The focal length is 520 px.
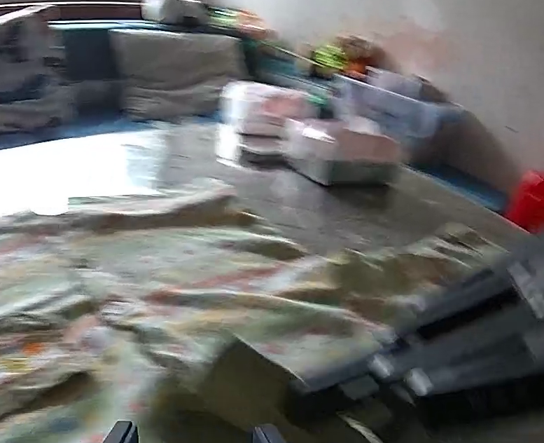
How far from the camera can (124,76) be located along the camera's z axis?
2076 mm

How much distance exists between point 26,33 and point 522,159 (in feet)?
6.20

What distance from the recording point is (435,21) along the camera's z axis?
1.96 m

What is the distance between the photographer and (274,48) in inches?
97.60

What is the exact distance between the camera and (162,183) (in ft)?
1.76

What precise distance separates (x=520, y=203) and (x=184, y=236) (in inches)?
54.48

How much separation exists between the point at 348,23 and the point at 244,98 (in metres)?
1.76

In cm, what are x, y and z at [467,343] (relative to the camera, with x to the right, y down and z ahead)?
(6.6, 3.8, 16.3)

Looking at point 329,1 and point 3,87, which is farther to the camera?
point 329,1

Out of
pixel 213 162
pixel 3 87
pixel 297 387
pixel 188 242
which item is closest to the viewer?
pixel 297 387

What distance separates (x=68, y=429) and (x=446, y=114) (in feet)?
6.11

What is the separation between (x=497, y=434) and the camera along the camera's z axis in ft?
0.91

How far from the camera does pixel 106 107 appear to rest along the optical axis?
2072 millimetres

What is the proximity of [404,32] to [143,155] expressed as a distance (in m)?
1.81

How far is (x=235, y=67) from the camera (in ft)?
7.61

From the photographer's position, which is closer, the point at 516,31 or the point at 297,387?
the point at 297,387

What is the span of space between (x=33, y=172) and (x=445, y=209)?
0.48 meters

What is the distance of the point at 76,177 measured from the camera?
1.698ft

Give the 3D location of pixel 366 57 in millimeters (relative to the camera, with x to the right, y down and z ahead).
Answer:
(427, -727, 2210)

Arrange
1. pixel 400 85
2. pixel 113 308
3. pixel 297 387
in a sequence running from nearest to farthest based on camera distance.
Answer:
pixel 297 387
pixel 113 308
pixel 400 85

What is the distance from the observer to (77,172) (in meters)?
0.53

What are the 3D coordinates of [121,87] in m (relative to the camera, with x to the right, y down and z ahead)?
(-0.613, -0.580, 2.092)
